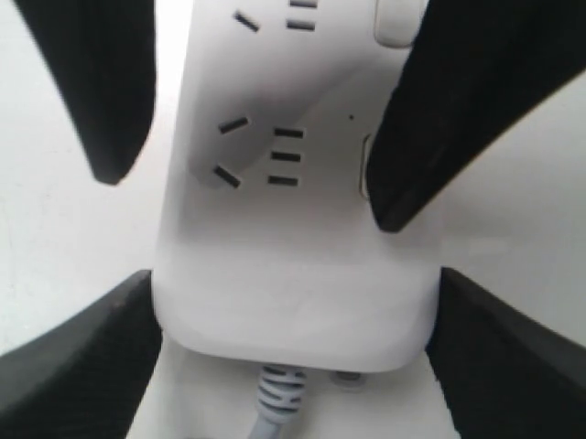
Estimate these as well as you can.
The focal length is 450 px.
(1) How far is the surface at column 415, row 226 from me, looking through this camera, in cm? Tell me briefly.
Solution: About 10.8 cm.
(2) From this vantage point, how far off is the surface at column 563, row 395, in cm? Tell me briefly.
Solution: I'd say 6.2 cm.
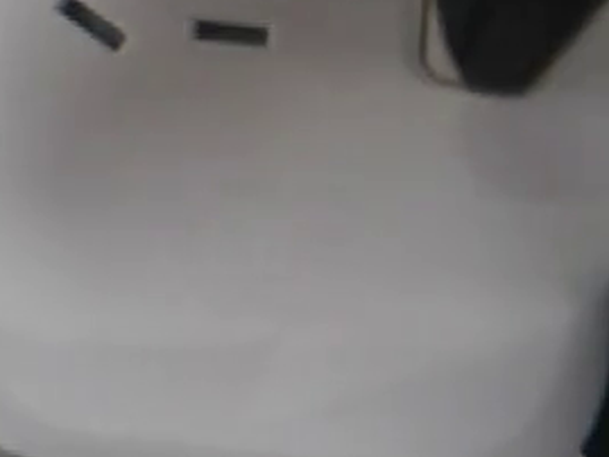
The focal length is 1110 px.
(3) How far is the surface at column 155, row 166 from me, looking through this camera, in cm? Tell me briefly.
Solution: About 10.8 cm.
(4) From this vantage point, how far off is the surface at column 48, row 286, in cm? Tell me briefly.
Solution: I'd say 10.7 cm.
